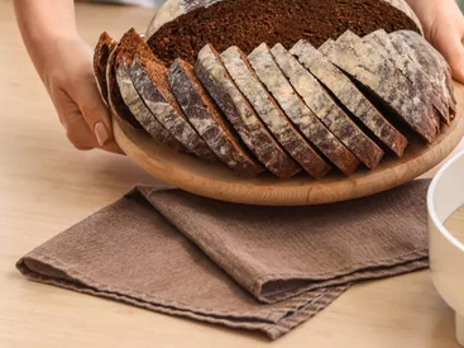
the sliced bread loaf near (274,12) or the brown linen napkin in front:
the brown linen napkin
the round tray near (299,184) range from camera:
133 centimeters
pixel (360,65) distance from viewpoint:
135 centimeters
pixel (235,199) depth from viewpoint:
133 centimeters
